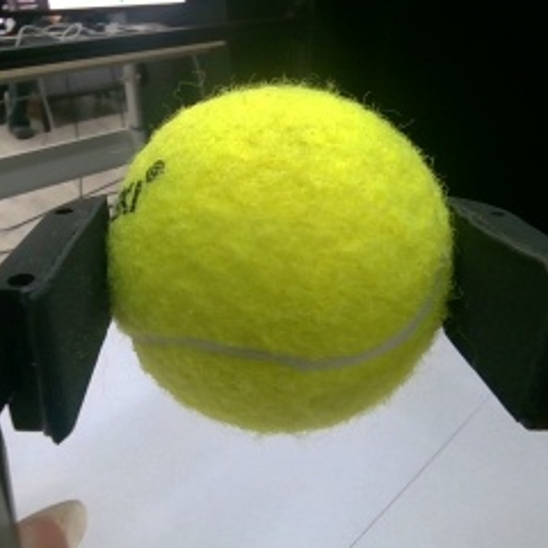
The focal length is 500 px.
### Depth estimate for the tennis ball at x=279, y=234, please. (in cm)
Around 8.5 centimetres.

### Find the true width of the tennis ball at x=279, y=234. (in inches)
Around 2.7 inches.

